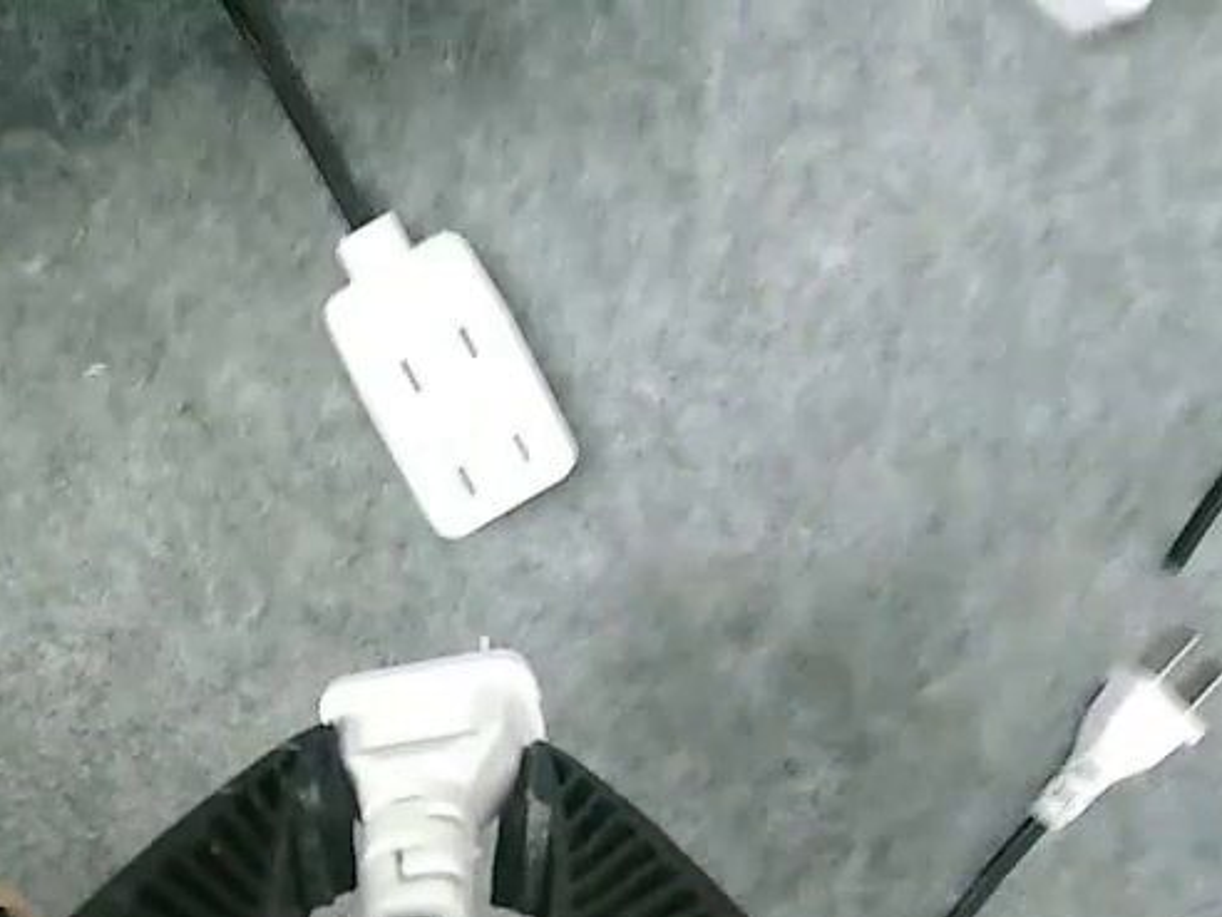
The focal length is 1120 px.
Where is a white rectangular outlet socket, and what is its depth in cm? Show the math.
Location: (448, 388)
Opposite edges: (365, 227), (517, 506)
Size in pixels = √((517 - 365)² + (506 - 227)²) = 318 px
Actual size ≈ 6.2 cm
Distance = focal length · actual size / size in pixels = 1120 · 6.2 / 318 = 21.8 cm
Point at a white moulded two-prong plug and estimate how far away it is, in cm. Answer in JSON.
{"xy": [428, 736], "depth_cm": 13.1}
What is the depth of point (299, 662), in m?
0.243
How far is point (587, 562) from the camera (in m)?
0.244
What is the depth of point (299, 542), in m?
0.238
